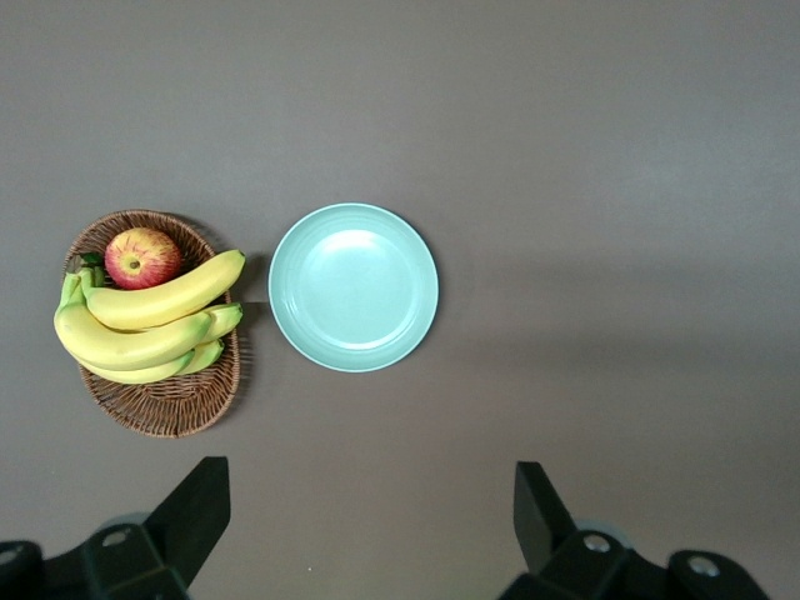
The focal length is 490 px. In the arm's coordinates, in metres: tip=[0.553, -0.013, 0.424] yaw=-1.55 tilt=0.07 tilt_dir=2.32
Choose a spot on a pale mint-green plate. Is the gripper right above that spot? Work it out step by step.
Pale mint-green plate: pixel (354, 281)
Where the gripper would land: (413, 310)
Offset right in the image ≈ -0.070 m
Offset up in the image ≈ 0.035 m
Image right, in the arm's axes = (cos(yaw), sin(yaw)) = (cos(-1.55), sin(-1.55)) = (0.021, -1.000)
Image up, in the arm's axes = (-sin(yaw), cos(yaw)) = (1.000, 0.021)
Move = offset right * image right + offset up * image up = -0.070 * (0.021, -1.000) + 0.035 * (1.000, 0.021) = (0.034, 0.071) m
New position = tip + move = (0.553, -0.013) + (0.034, 0.071) = (0.587, 0.058) m
Distance to move = sqrt(0.034^2 + 0.071^2) = 0.079 m
Lined up (within 0.02 m)? 0.079 >= 0.02, so no
